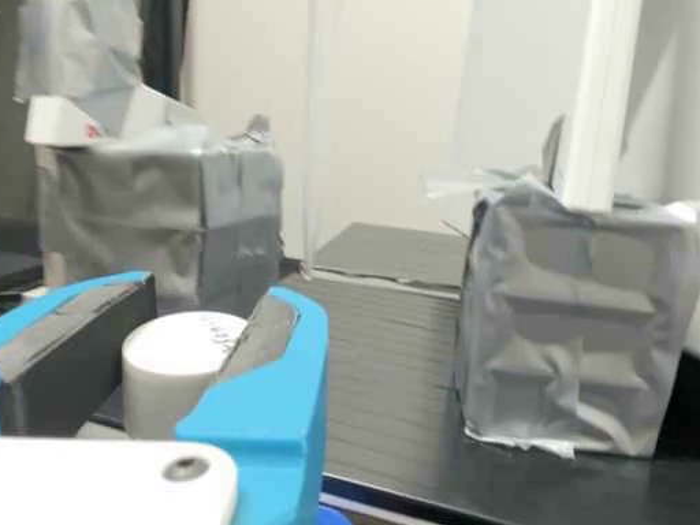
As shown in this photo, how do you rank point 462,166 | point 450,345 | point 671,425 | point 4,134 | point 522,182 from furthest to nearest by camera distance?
point 4,134, point 462,166, point 450,345, point 671,425, point 522,182

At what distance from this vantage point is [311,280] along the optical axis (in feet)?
1.622

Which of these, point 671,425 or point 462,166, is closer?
point 671,425

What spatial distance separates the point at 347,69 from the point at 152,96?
81.9 cm

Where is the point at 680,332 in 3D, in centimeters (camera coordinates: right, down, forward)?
(14.2, 3.0, 25.3)

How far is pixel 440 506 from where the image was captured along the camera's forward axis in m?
0.229

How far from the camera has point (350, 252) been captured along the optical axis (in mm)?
612

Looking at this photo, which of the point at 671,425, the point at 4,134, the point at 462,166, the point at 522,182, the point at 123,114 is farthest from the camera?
the point at 4,134

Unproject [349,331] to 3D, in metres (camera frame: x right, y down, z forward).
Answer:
(0.000, 0.046, 0.395)

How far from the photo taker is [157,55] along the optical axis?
123.4 cm

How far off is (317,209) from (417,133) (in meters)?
0.851

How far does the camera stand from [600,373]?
0.864 ft

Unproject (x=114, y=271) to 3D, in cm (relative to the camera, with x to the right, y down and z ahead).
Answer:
(-12.7, 0.5, 33.0)

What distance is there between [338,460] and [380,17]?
99.2cm

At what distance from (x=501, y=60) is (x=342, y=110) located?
71.0 centimetres

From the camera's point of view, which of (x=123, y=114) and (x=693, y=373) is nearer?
(x=693, y=373)

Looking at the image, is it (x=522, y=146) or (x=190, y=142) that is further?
(x=522, y=146)

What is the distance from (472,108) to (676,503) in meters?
0.372

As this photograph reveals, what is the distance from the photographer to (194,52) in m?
1.243

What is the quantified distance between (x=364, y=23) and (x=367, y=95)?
12.7cm

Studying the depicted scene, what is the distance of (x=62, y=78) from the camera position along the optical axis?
0.304 meters

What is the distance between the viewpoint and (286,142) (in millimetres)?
1206

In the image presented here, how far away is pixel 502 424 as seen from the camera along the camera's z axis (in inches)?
10.78
